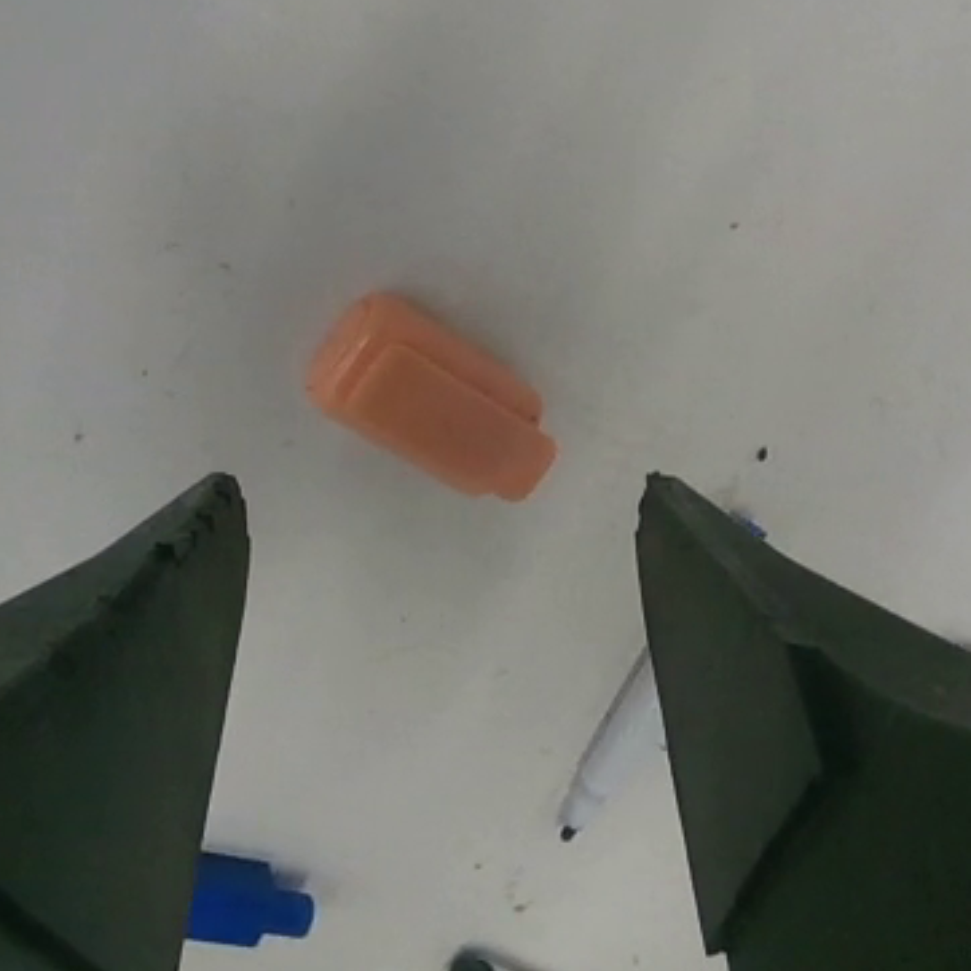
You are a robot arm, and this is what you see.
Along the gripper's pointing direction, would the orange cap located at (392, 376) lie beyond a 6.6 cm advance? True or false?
False
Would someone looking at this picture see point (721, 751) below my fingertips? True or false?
True
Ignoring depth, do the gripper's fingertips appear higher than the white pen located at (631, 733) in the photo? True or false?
True
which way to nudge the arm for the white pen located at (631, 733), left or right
Right
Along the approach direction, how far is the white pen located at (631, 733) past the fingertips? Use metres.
0.007 m
